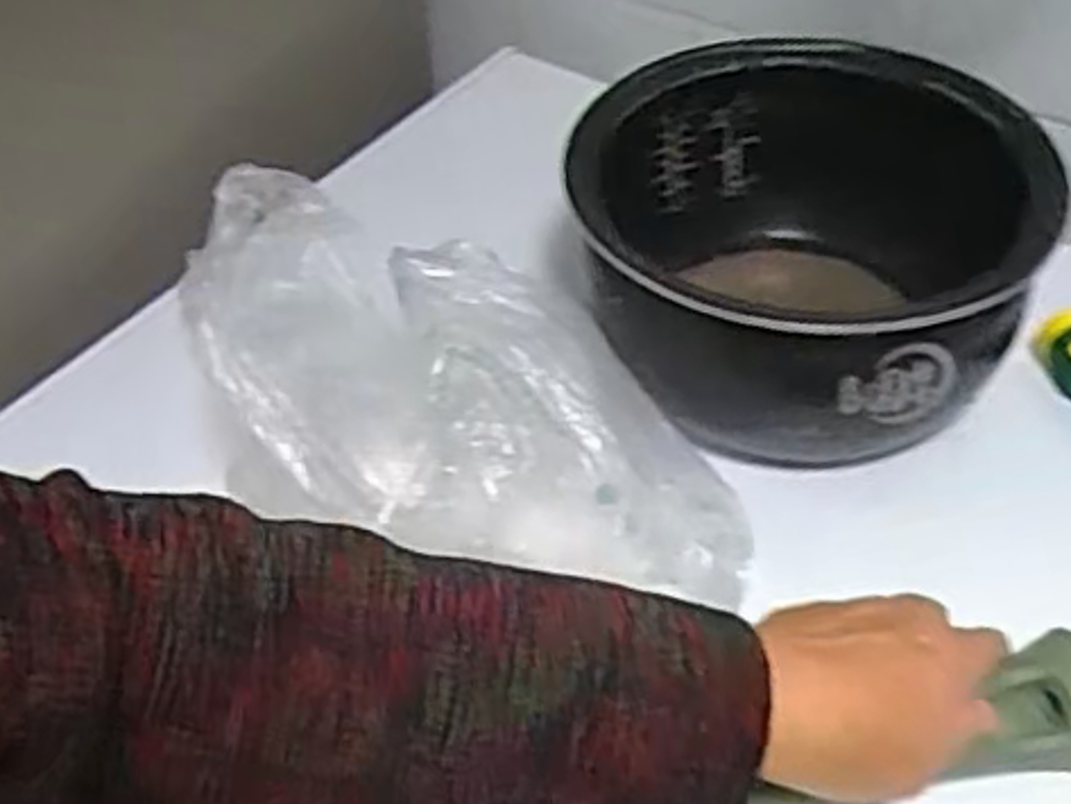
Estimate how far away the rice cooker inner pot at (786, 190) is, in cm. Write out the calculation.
Opposite edges: (567, 202), (1070, 202)
Real span ~ 25.1 cm
Span in the image = 1070 - 567 = 503 px
Focal length ~ 1260 px
Distance = focal length * real span / span in the image = 1260 * 25.1 / 503 = 62.9 cm
